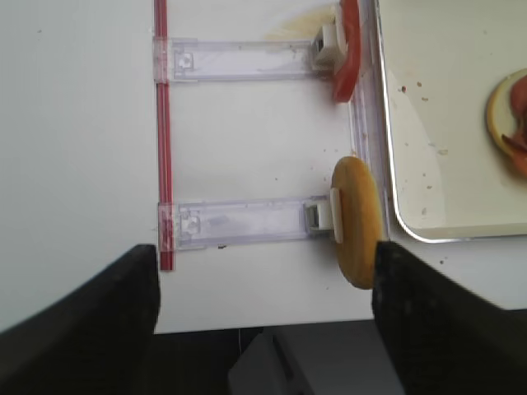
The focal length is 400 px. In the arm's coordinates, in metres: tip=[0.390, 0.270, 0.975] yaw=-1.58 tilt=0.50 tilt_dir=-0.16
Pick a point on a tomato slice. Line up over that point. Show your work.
Tomato slice: pixel (344, 80)
Going straight down, the gripper lands at: (241, 244)
Gap right in the picture: about 0.076 m
Gap up in the picture: about 0.124 m
Picture right, in the arm's axes = (cos(yaw), sin(yaw)) = (cos(-1.58), sin(-1.58)) = (-0.009, -1.000)
Picture up, in the arm's axes = (-sin(yaw), cos(yaw)) = (1.000, -0.009)
Move = gap right * picture right + gap up * picture up = 0.076 * (-0.009, -1.000) + 0.124 * (1.000, -0.009) = (0.123, -0.077) m
New position = tip + move = (0.390, 0.270) + (0.123, -0.077) = (0.513, 0.193) m
Distance to move = sqrt(0.123^2 + (-0.077)^2) = 0.145 m
Lined up already (within 0.02 m)? 0.145 >= 0.02, so no
